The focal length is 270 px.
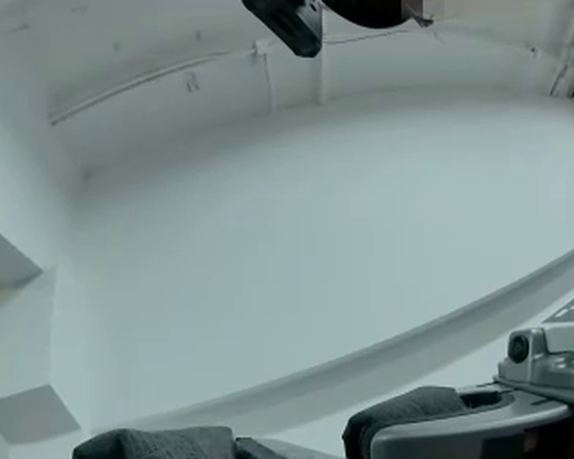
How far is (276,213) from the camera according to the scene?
132.2 centimetres

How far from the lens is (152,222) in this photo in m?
1.343

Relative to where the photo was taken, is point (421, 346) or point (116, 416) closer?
point (116, 416)

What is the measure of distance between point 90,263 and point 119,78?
4.371 ft

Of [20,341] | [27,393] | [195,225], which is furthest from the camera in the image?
[195,225]

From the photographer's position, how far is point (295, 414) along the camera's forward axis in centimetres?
84.4

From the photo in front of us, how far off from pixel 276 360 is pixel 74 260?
4.012ft

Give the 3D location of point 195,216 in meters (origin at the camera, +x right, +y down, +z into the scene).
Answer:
(-0.454, -0.076, 1.341)

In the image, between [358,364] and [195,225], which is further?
[195,225]

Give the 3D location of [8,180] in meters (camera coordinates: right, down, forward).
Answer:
(-1.236, -0.324, 0.890)

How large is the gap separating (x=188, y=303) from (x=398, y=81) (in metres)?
2.354

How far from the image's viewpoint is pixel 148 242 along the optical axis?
4.097 feet

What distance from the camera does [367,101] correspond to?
6.983 ft

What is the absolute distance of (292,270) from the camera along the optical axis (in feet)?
3.592

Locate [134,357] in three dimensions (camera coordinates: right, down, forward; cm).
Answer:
(-57.4, 46.8, 84.0)

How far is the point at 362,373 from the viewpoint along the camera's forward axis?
0.945 m

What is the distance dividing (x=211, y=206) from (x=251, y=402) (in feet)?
3.154

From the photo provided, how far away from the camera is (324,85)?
2076 mm

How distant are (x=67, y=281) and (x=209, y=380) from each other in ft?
2.608

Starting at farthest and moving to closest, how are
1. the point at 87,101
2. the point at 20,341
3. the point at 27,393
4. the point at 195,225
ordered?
1. the point at 87,101
2. the point at 195,225
3. the point at 20,341
4. the point at 27,393

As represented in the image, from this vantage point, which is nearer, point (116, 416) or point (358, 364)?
point (116, 416)

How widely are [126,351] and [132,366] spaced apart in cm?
7.1

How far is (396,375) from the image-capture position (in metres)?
0.938
